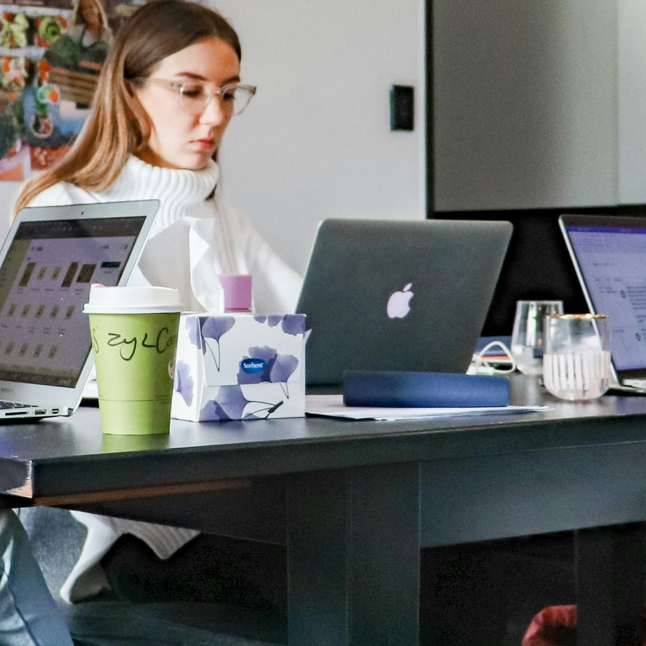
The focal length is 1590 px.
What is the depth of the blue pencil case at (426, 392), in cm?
169.2
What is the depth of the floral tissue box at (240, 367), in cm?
153.1
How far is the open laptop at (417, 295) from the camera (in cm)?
194.4
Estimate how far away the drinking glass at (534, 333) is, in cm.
225.6
